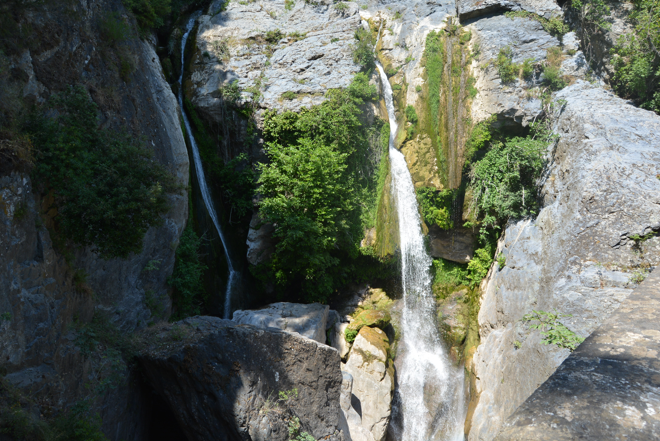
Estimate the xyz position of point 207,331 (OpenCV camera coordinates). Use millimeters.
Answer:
(-2273, 2066, 6702)

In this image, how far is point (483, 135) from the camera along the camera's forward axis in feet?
37.8

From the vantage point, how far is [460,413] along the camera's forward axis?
1010 cm

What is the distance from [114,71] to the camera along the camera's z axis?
8.17 m

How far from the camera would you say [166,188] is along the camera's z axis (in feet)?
22.7

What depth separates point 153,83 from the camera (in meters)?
9.69

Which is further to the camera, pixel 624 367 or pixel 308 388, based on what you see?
pixel 308 388

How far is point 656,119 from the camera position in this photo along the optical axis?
825cm

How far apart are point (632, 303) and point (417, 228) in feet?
30.1

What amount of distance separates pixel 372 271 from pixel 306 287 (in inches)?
95.3

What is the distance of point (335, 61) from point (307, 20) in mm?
2987

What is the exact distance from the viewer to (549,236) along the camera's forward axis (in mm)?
8678

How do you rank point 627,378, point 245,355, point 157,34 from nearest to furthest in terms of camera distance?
point 627,378
point 245,355
point 157,34

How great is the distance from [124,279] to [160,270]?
1.23m

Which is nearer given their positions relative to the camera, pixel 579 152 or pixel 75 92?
pixel 75 92

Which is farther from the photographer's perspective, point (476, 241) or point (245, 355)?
point (476, 241)

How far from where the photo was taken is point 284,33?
47.3 feet

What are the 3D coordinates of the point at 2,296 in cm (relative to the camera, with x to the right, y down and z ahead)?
(-418, 97, 459)

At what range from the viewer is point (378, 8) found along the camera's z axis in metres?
17.0

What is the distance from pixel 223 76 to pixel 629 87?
529 inches

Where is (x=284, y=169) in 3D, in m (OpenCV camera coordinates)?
(-1.38, -1.55, 11.03)

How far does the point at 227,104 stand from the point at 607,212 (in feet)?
36.1

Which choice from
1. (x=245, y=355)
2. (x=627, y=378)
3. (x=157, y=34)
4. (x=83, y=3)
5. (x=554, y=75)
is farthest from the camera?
(x=157, y=34)
